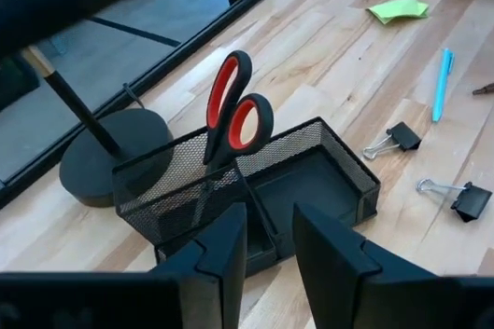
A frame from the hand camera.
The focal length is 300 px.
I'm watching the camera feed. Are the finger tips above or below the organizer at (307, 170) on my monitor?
Below.
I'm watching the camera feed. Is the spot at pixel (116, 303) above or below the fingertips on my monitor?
Below.
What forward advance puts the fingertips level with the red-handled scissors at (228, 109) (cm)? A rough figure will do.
Approximately 13 centimetres.
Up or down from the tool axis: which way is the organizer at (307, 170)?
Down.
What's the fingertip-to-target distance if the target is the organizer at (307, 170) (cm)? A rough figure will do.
Approximately 24 centimetres.
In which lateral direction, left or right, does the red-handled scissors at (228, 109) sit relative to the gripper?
Left.
